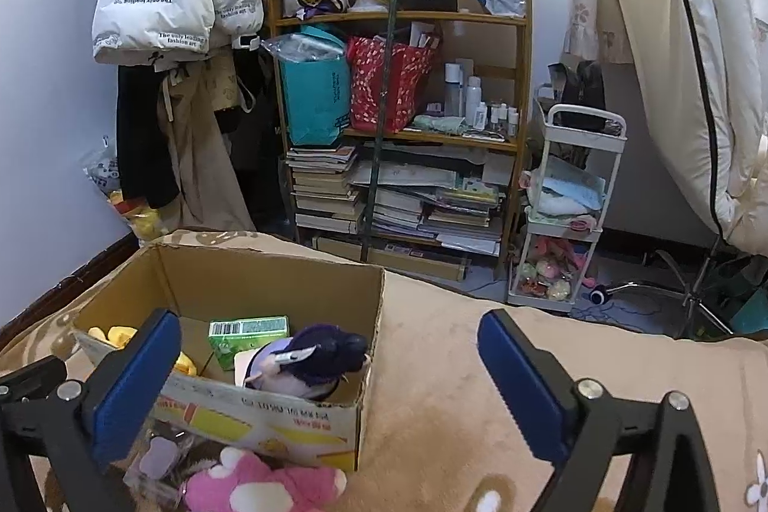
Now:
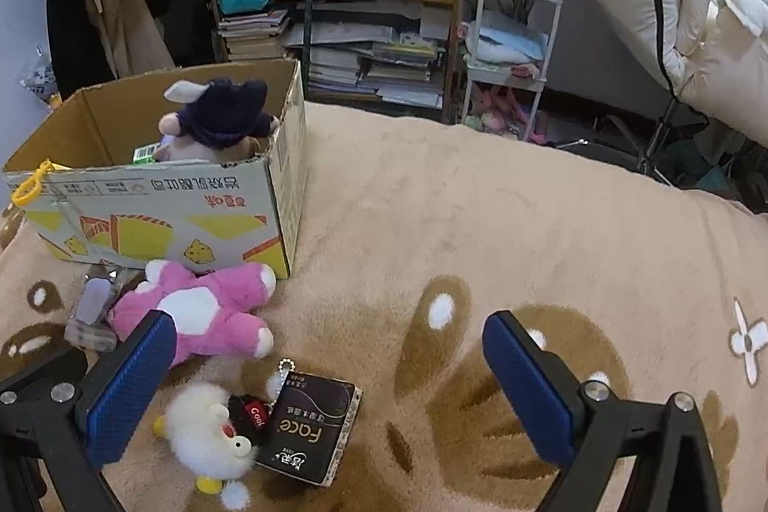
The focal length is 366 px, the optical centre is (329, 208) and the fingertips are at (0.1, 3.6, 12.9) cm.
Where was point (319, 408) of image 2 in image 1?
out of view
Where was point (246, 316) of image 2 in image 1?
out of view
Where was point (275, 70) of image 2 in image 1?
[362, 275]
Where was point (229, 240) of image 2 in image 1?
[306, 445]
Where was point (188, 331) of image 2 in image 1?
out of view
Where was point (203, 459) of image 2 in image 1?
out of view
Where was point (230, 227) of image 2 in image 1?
[310, 438]
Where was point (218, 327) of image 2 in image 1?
out of view
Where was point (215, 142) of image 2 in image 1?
[310, 381]
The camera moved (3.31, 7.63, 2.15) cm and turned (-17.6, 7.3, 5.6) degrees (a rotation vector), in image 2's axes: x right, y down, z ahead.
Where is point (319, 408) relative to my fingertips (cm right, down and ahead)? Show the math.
In image 1: out of view, so can't triangulate
Estimated depth: about 18.6 cm
Right of the camera: about -0.6 cm
Down from the camera: about 11.4 cm
From the fingertips = (right, down, depth) - fingertips = (-0.6, 11.4, 18.6) - (0.1, 3.6, 12.9) = (-0.7, 7.8, 5.7) cm
Would the fingertips close on that exact spot? no
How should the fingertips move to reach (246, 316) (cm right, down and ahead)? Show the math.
In image 1: out of view, so can't triangulate
Estimated depth: about 20.9 cm
Right of the camera: about -5.0 cm
Down from the camera: about 6.5 cm
From the fingertips = (right, down, depth) - fingertips = (-5.0, 6.5, 20.9) - (0.1, 3.6, 12.9) = (-5.1, 2.9, 8.0) cm
Would the fingertips close on that exact spot? no
